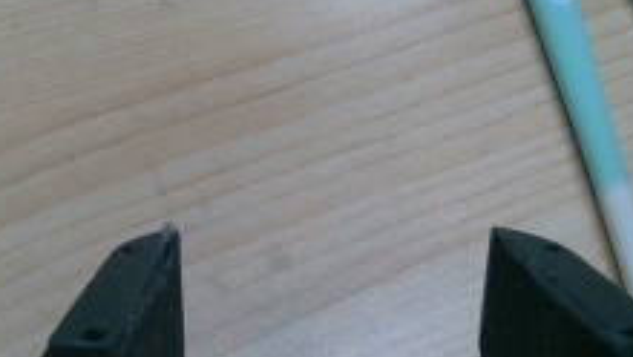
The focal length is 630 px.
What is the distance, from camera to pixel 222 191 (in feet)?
0.53

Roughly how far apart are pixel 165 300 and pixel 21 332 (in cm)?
6.8

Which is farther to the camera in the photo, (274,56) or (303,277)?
(274,56)

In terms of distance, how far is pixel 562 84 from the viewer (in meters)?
0.19

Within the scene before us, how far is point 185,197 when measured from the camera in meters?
0.16

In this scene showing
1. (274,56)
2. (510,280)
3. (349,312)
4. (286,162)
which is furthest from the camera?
(274,56)

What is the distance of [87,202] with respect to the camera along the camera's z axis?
0.510ft

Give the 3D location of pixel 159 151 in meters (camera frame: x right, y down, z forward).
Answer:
(-0.042, -0.007, 0.166)

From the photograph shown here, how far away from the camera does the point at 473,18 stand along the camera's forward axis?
20.5 centimetres

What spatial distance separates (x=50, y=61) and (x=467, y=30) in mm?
126

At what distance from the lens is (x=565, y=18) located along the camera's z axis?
0.650ft

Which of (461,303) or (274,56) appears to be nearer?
(461,303)

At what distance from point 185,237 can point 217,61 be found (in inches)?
2.29

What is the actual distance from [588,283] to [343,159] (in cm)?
9.2

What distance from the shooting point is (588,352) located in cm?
7.5

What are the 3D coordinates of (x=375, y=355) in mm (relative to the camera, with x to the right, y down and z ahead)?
(13, 41, 141)

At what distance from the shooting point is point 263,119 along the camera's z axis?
0.17 metres

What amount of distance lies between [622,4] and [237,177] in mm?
141

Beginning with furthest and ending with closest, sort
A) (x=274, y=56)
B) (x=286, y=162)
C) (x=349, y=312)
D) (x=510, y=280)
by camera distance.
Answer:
(x=274, y=56) → (x=286, y=162) → (x=349, y=312) → (x=510, y=280)

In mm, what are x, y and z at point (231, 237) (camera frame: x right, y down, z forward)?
(-21, 15, 154)

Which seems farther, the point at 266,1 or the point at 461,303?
the point at 266,1

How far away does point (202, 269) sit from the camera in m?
0.15

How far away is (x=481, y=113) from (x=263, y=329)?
0.293 feet
